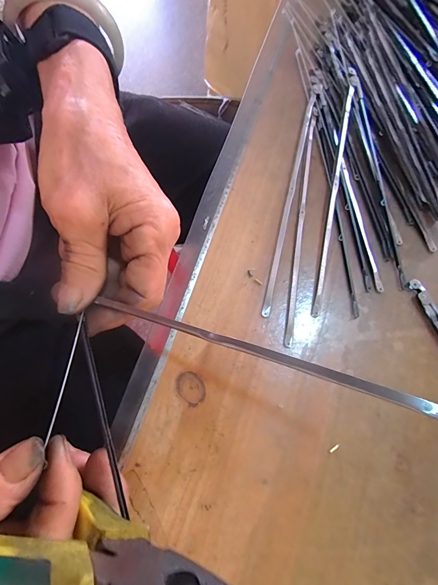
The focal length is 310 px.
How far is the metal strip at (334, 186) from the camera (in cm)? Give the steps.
Opposite edges: (351, 83), (313, 317)
Physical size ≈ 16.6 cm
Apparent size = √((351 − 313)² + (317 − 83)²) = 237 px
Distance = focal length × physical size ÷ apparent size = 310 × 16.6 ÷ 237 = 21.7 cm
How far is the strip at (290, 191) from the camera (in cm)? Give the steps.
Opposite edges: (312, 93), (264, 318)
Physical size ≈ 16.3 cm
Apparent size = √((312 − 264)² + (318 − 93)²) = 230 px
Distance = focal length × physical size ÷ apparent size = 310 × 16.3 ÷ 230 = 22.0 cm
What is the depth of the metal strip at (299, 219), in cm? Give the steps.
Opposite edges: (312, 118), (287, 349)
Physical size ≈ 16.1 cm
Apparent size = √((312 − 287)² + (349 − 118)²) = 232 px
Distance = focal length × physical size ÷ apparent size = 310 × 16.1 ÷ 232 = 21.5 cm
